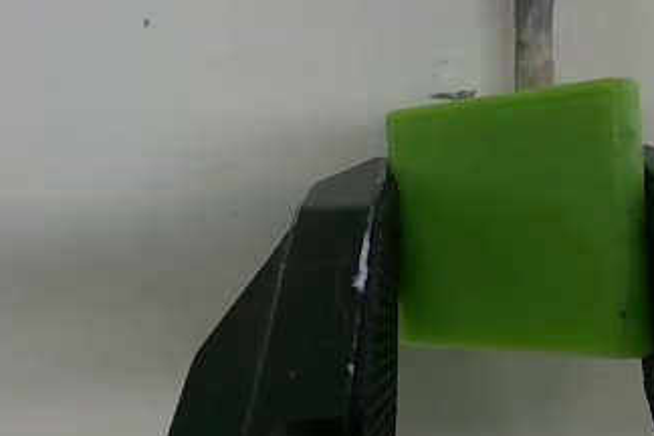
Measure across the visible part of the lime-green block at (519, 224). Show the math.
Actual size ≈ 2.7 cm
Edge pixels: (513, 96), (525, 348)
Apparent size = √((525 - 513)² + (348 - 96)²) = 252 px
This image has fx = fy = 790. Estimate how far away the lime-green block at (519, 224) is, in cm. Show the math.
Distance = focal length · actual size / apparent size = 790 · 2.7 / 252 = 8.5 cm
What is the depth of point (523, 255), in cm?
8.6
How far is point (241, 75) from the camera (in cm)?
10.8
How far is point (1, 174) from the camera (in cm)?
10.3
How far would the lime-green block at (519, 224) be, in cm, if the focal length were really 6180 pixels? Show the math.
Distance = focal length · actual size / apparent size = 6180 · 2.7 / 252 = 66.2 cm
